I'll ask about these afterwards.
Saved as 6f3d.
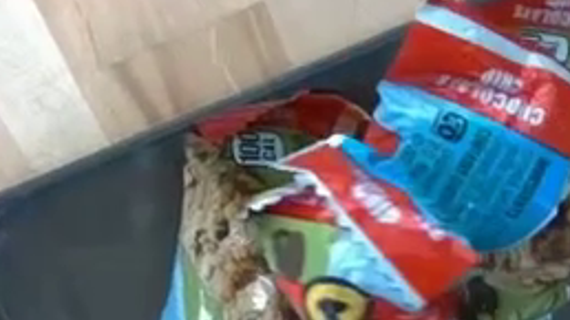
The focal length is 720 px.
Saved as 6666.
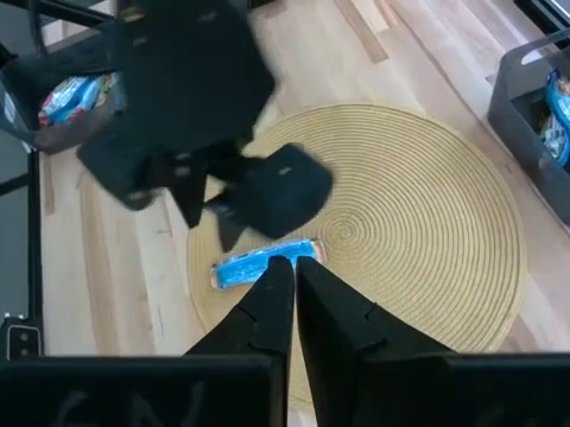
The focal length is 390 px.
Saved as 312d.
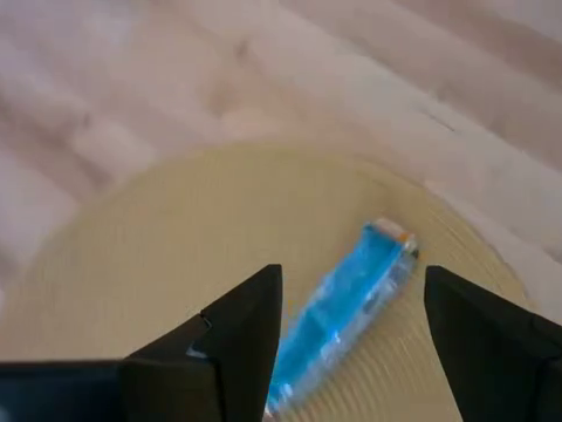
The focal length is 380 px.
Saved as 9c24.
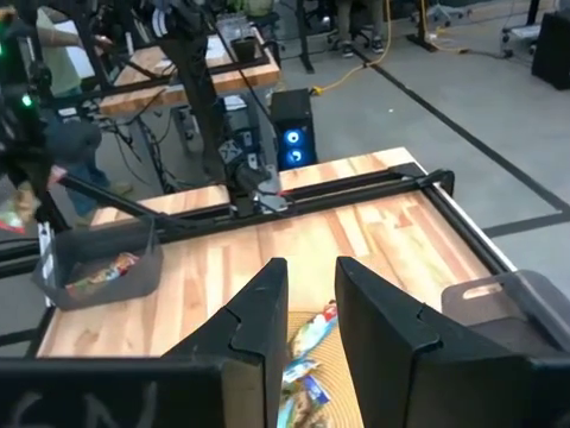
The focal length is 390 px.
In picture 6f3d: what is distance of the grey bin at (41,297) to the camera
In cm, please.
Close to 17 cm.
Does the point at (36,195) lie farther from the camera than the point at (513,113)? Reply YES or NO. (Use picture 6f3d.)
YES.
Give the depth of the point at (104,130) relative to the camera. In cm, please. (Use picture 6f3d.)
16 cm from the camera.
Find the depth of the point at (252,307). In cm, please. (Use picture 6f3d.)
It's 14 cm away.
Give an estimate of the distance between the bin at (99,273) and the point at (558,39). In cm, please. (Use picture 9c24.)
Somewhere around 360 cm.
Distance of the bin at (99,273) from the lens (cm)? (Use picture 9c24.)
Looks like 70 cm.
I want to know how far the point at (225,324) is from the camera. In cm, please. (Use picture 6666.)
Looks like 7 cm.
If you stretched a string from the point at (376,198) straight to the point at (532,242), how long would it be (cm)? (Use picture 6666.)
Looks like 16 cm.
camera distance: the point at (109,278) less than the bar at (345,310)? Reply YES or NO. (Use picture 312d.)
NO.
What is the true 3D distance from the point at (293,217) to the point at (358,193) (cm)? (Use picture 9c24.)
Estimated: 14 cm.
